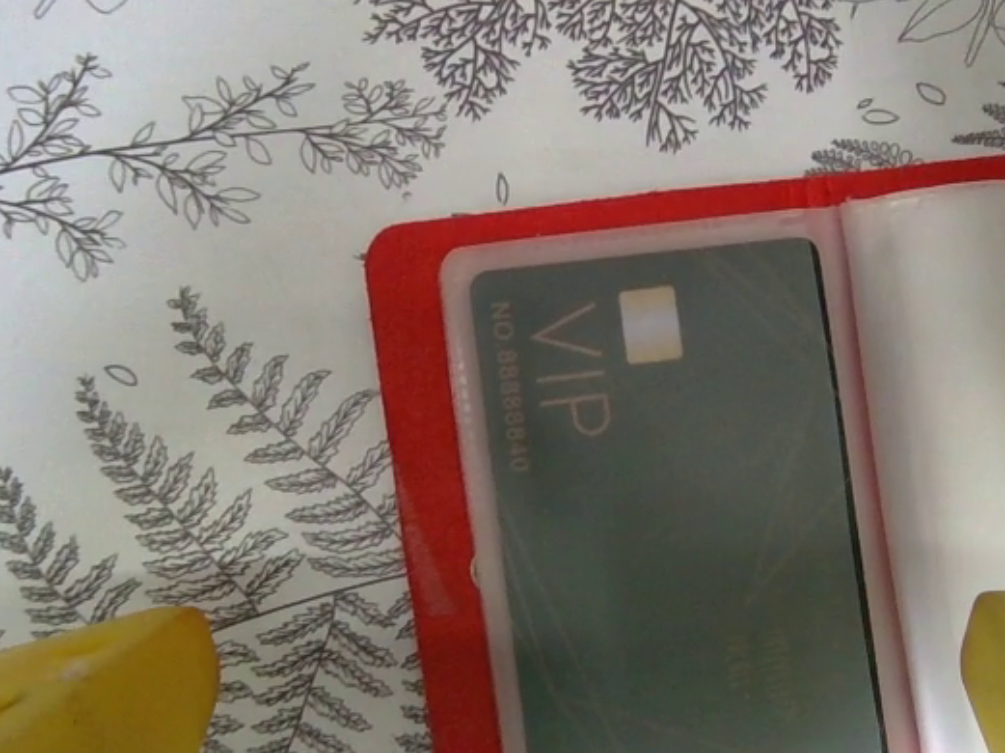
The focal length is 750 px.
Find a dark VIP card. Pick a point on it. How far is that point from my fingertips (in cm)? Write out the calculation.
Where the fingertips would meet: at (588, 637), depth: about 9.4 cm
Dark VIP card: at (681, 514), depth: about 11.2 cm
Ahead = object depth - fingertip depth = 11.2 - 9.4 = 1.8 cm
Right of the fingertips: about 1.4 cm
Down from the fingertips: about -1.2 cm
Straight-line distance = sqrt(ahead^2 + right^2 + down^2) = sqrt(1.8^2 + 1.4^2 + (-1.2)^2) = 2.6 cm
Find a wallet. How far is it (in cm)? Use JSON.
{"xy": [404, 477], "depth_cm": 11.3}
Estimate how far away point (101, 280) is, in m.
0.12
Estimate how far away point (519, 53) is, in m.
0.12
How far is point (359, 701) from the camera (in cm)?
11.5
